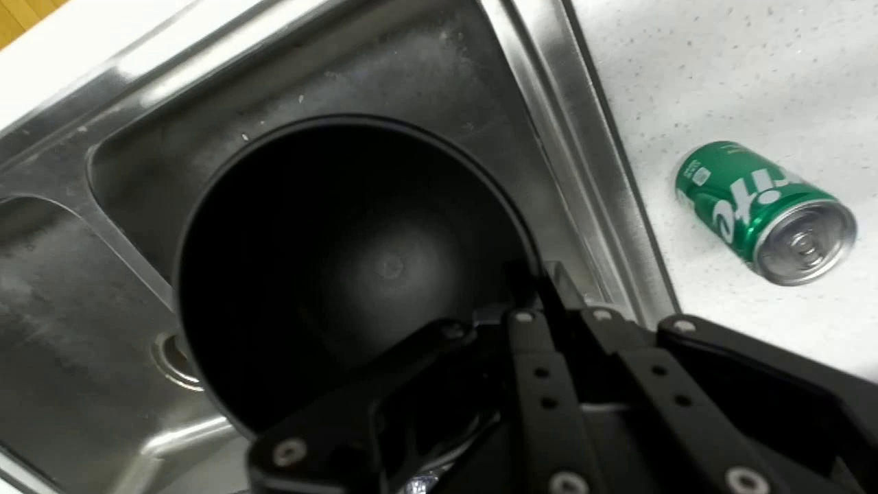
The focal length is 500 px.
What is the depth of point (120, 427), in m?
0.777
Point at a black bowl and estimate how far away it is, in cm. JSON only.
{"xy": [358, 235], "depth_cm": 21.7}
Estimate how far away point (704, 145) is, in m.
0.355
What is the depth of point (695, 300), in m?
0.418
